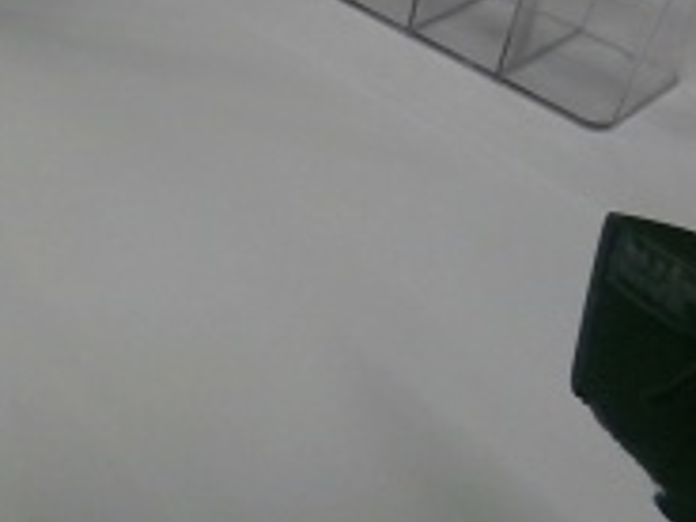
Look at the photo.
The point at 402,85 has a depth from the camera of 31 cm.
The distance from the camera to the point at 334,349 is 22 cm.
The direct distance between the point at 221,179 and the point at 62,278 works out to 6 cm.
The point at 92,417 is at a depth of 19 cm.
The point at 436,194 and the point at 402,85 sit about 6 cm from each other.
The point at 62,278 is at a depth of 22 cm.
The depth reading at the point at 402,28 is 34 cm.
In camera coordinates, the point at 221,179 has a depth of 26 cm.
